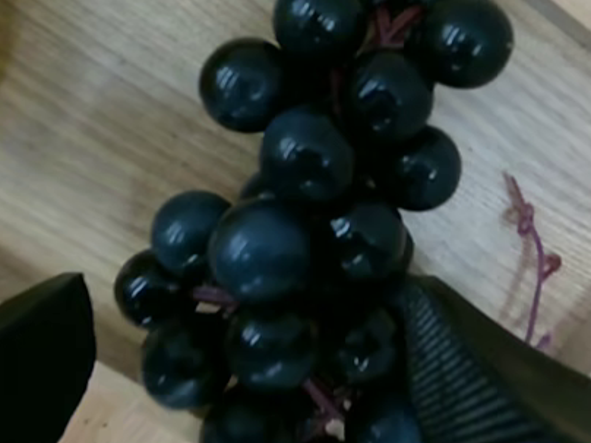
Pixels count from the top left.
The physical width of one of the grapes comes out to 1.9cm.
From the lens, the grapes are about 11.3cm away.
